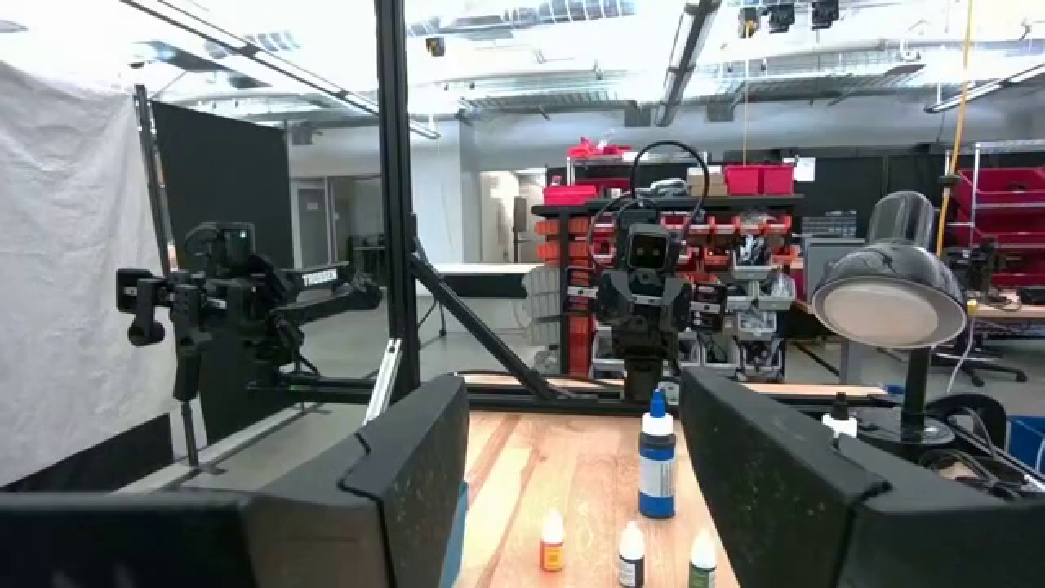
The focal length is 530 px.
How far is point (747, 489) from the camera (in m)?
0.080
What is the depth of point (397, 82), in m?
0.792
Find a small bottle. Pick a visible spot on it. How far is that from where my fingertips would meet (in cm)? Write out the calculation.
Where the fingertips would meet: pixel (576, 387), depth ≈ 10.9 cm
Small bottle: pixel (658, 427), depth ≈ 48.9 cm
Ahead = object depth − fingertip depth = 48.9 − 10.9 = 38.0 cm
Right of the fingertips ≈ 11.3 cm
Down from the fingertips ≈ 10.2 cm
Distance = √(ahead² + right² + down²) = √(38.0² + 11.3² + 10.2²) = 40.9 cm
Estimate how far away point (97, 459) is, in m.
2.052
